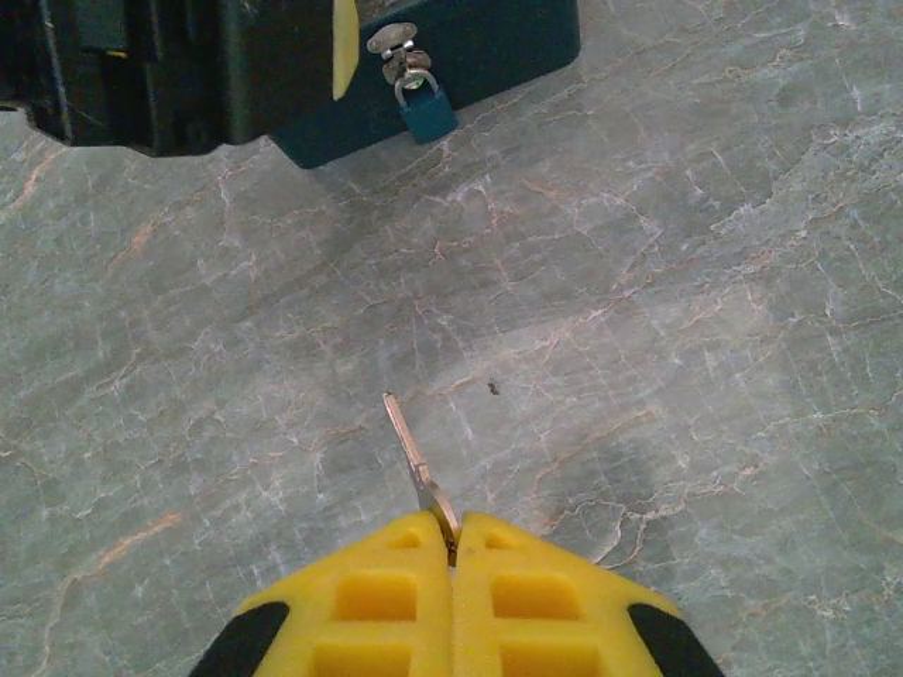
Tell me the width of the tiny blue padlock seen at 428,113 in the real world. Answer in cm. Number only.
2.4
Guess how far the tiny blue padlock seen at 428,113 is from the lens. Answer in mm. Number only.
277
